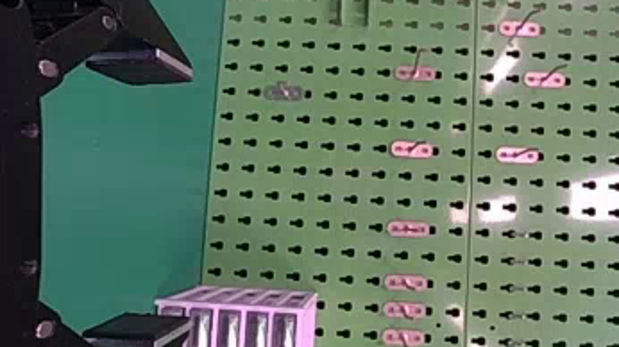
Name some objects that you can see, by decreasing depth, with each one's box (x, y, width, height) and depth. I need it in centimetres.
pink pegboard hook: [499, 21, 43, 18]; 74.5 cm
pink pegboard hook: [395, 66, 43, 16]; 74.0 cm
pink pegboard hook: [524, 64, 43, 25]; 73.5 cm
pink pegboard hook: [390, 140, 45, 19]; 72.8 cm
pink pegboard hook: [496, 147, 46, 18]; 72.7 cm
pink pegboard hook: [386, 220, 45, 18]; 72.1 cm
pink pegboard hook: [385, 274, 43, 18]; 71.2 cm
pink pegboard hook: [383, 302, 45, 18]; 70.8 cm

